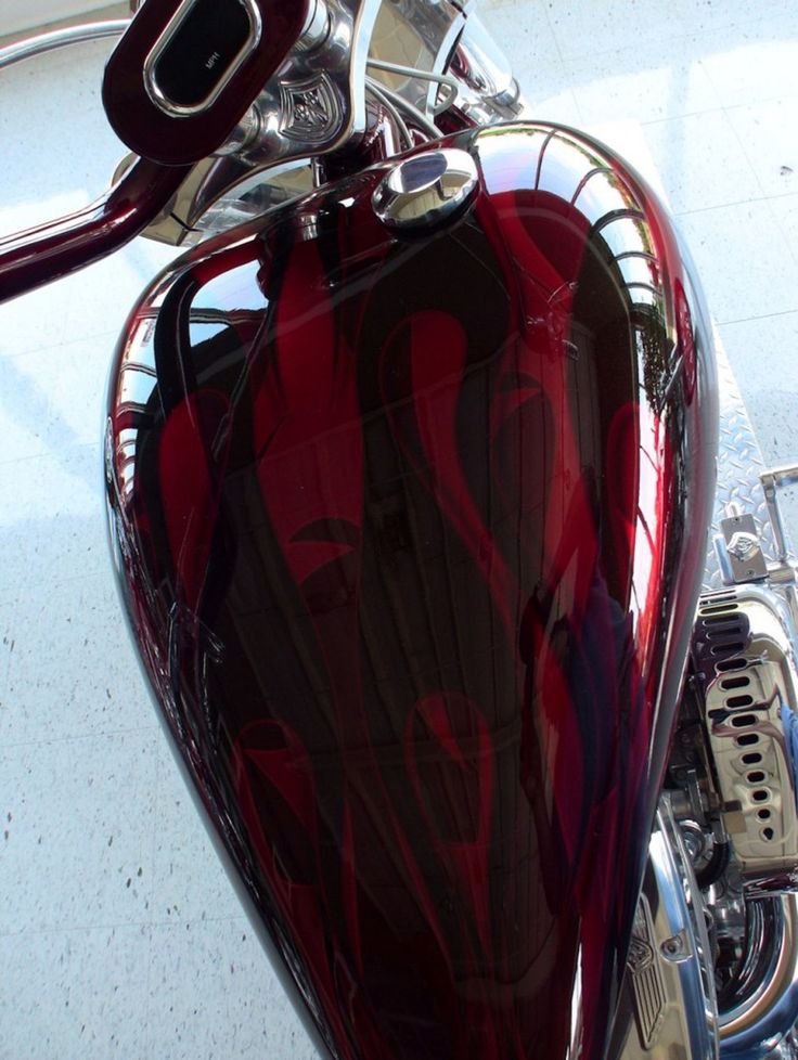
### How long would a straight line from point x=220, y=574 to point x=246, y=278 be?
[a] 0.052 m
[b] 0.484 m
[c] 0.230 m
[d] 0.109 m
c

### Point x=73, y=798 and the chrome bracket near x=741, y=551: which is further from the camera?
[a] point x=73, y=798
[b] the chrome bracket near x=741, y=551
a

### Find the depth of the chrome gas cap near x=426, y=190.
[a] 1.099 m
[b] 2.279 m
a

### Does the gap between the lens and point x=243, y=821 exceed 2 m?
[a] Yes
[b] No
b

### At what distance from the camera does point x=246, y=278 appear?
[a] 0.734 m
[b] 1.138 m
[c] 1.764 m
b

### Is point x=220, y=574 less than 1.3 m out from the lens?
[a] No
[b] Yes
b

### Report the point-to-point distance between the chrome gas cap near x=426, y=190 and the chrome bracket near x=741, y=551.
[a] 1.136 m
[b] 2.306 m
[c] 0.560 m
[d] 4.681 m
c

